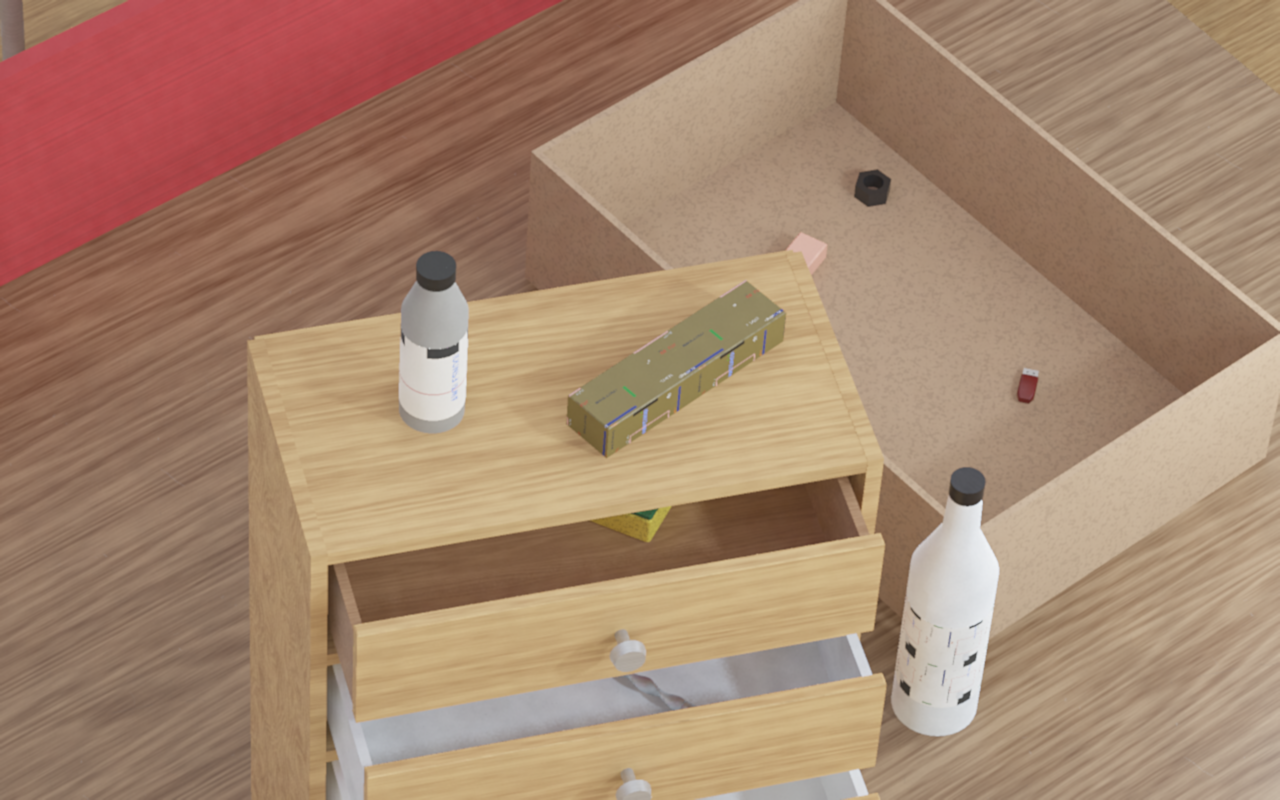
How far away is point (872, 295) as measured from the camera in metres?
4.79

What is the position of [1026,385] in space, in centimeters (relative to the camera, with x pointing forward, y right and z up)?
(471.2, 36.2, 1.4)

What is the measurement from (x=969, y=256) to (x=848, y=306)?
139 millimetres

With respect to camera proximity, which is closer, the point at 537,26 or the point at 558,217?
the point at 558,217

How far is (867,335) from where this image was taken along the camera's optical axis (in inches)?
187.28

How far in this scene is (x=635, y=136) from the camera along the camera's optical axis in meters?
4.75

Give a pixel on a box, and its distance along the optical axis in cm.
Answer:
(675, 368), 384.2 cm

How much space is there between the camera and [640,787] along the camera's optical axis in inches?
150.98

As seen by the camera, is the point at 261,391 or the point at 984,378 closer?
the point at 261,391

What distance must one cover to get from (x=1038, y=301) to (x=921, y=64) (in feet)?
0.83

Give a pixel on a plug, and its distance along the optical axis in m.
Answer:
[1027,386], 4.711 m

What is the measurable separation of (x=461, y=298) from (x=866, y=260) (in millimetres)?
1125

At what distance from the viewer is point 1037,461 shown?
4.66m

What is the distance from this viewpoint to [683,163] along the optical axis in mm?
4842

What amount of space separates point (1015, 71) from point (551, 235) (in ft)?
1.89

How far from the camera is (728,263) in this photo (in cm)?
396.7

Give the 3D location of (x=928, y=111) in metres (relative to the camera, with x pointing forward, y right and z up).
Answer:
(4.842, 0.278, 0.278)

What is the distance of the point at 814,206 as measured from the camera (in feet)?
15.97

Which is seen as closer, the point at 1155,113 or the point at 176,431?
the point at 176,431
